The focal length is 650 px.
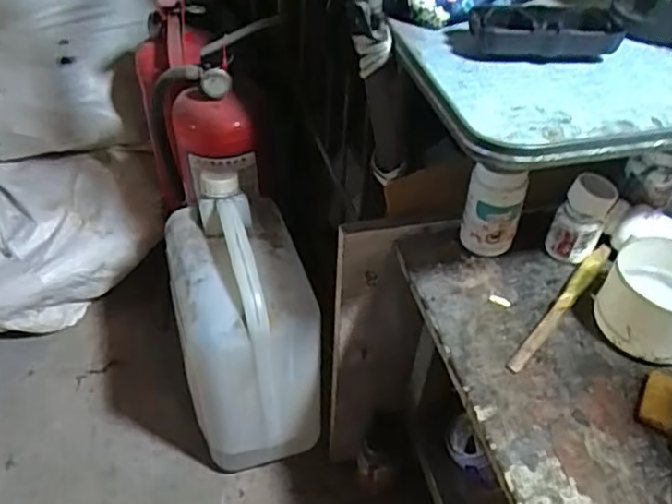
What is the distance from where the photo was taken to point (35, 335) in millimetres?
1003

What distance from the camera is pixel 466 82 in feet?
1.559

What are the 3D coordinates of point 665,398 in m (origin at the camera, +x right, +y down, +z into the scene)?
(0.252, 0.112, 0.501)

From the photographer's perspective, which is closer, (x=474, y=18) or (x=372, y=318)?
(x=474, y=18)

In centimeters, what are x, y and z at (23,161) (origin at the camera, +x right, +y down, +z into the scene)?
(-49.0, -14.3, 102.5)

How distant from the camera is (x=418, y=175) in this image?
0.587 m

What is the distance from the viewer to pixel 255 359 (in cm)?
71.0

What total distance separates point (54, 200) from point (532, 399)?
796mm

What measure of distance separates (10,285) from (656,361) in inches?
32.58

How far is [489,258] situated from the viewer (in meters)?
0.617

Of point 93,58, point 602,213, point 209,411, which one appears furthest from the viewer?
point 93,58

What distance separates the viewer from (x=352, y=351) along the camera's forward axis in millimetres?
728

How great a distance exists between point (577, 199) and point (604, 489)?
245 mm

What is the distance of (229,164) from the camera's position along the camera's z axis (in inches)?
32.45

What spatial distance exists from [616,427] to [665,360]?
0.076 meters

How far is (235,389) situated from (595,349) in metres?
0.394

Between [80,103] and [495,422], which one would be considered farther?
[80,103]

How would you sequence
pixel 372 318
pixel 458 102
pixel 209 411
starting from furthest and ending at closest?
1. pixel 209 411
2. pixel 372 318
3. pixel 458 102

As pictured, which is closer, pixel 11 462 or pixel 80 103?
pixel 11 462

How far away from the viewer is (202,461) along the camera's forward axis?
0.874 metres

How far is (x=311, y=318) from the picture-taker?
72.4 cm

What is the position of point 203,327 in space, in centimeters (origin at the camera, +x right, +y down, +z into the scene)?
(-13.9, 7.9, 68.3)

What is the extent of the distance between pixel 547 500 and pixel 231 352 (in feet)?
1.214
